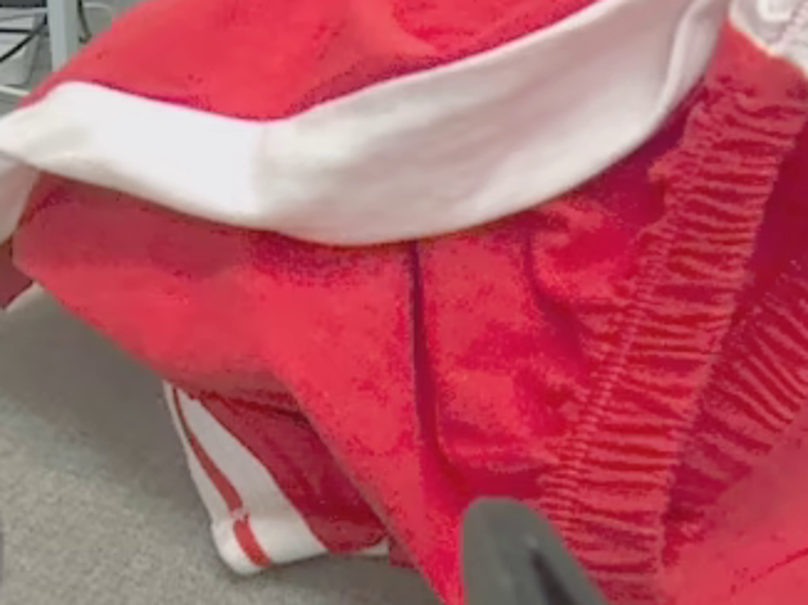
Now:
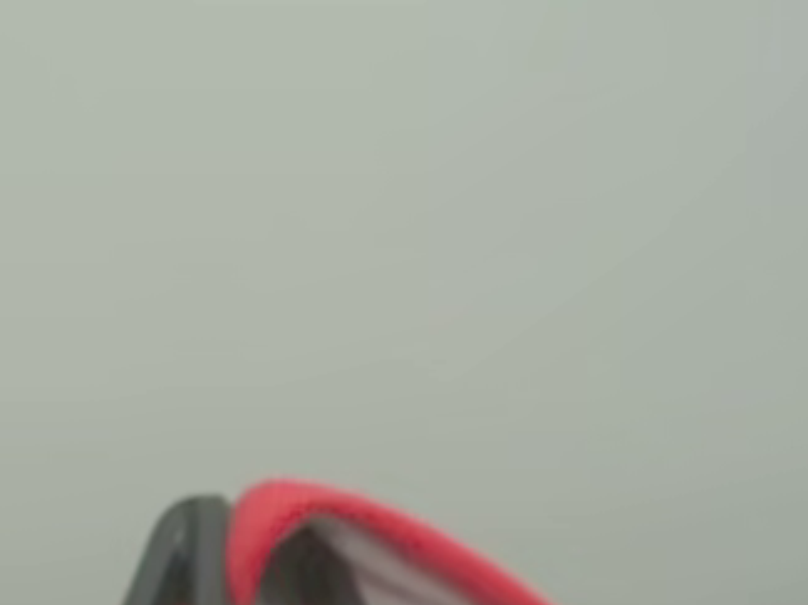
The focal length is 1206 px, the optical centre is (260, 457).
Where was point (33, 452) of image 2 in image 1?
out of view
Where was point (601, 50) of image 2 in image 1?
out of view
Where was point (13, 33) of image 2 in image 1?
out of view
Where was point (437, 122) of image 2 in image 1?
out of view
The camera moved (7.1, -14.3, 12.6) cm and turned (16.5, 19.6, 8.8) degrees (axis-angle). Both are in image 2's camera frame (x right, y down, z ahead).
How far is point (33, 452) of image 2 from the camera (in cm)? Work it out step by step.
In image 1: out of view, so can't triangulate
Depth ≈ 64.4 cm
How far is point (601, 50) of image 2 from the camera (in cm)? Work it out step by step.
In image 1: out of view, so can't triangulate
Depth ≈ 52.8 cm
